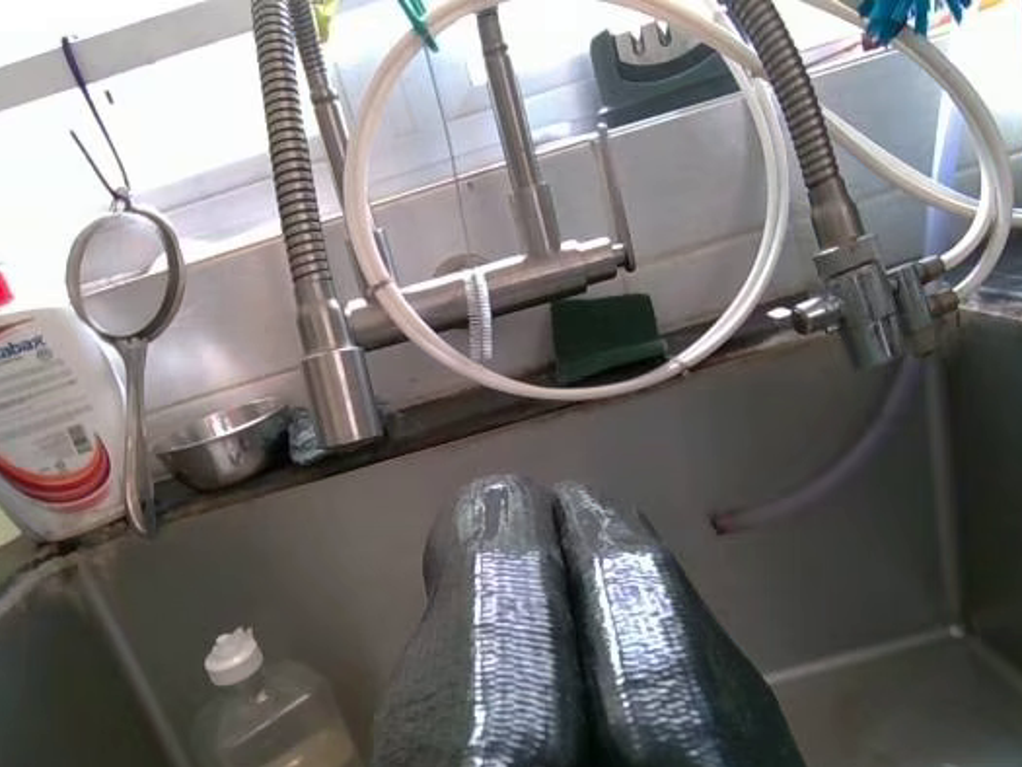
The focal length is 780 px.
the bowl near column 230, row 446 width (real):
8 cm
